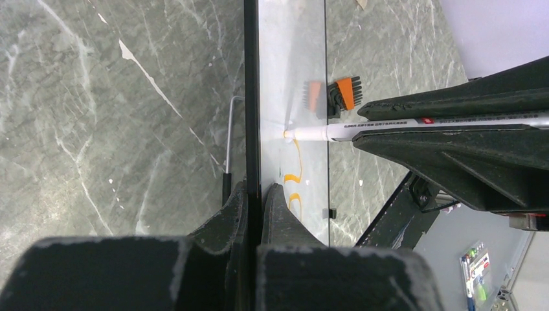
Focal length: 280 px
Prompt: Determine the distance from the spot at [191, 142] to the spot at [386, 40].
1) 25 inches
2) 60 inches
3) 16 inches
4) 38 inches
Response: 3)

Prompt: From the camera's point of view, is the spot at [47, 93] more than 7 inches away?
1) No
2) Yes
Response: 2)

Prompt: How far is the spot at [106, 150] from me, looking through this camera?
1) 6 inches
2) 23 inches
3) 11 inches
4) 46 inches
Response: 3)

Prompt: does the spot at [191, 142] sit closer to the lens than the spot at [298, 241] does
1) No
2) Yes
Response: 1)

